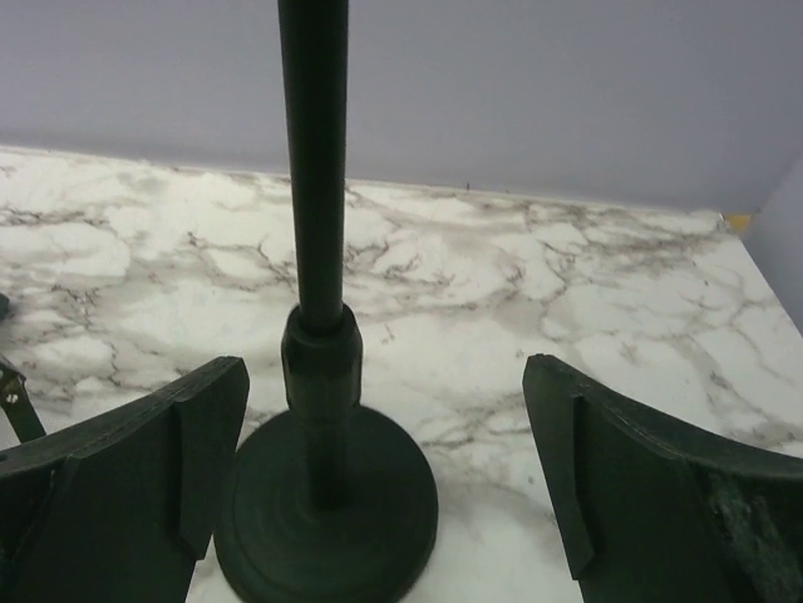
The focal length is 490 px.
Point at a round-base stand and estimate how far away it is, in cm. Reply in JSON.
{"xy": [285, 552], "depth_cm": 22.0}
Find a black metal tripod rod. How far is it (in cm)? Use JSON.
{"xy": [314, 25], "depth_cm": 7.9}
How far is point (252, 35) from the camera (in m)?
0.351
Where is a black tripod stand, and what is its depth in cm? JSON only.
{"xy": [330, 515], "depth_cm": 23.0}
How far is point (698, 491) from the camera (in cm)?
6.3
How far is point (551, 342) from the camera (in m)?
0.334
